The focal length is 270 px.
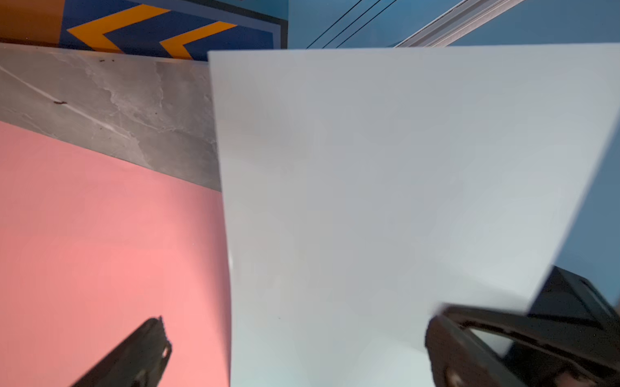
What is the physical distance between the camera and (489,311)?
18.0 centimetres

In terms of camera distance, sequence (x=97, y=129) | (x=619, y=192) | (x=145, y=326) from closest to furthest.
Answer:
1. (x=145, y=326)
2. (x=97, y=129)
3. (x=619, y=192)

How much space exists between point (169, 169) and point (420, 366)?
10.85 inches

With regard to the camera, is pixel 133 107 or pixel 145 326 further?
pixel 133 107

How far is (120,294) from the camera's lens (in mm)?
223

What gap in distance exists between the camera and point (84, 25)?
231 mm

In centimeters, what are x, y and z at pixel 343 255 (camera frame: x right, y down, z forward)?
(2.1, 3.7, 18.1)

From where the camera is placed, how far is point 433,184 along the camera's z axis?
15.4 cm

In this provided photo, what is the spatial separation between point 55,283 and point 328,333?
205mm

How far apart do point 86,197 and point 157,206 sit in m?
0.06

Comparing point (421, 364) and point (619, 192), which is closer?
point (421, 364)

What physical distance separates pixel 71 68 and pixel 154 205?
13.4 cm

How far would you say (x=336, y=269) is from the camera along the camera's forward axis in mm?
187

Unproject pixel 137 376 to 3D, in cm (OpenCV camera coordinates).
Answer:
(-5.0, 4.9, 8.0)

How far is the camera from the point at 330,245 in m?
0.18

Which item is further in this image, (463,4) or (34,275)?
(463,4)

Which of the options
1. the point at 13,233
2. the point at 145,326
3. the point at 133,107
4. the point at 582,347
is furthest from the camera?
the point at 133,107

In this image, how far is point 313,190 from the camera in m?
0.16

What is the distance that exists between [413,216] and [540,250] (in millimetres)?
74

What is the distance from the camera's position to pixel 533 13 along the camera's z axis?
482 millimetres

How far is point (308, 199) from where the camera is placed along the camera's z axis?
0.546 feet

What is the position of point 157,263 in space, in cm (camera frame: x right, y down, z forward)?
(-14.0, 5.9, 24.8)

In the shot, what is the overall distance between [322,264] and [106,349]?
0.18 meters
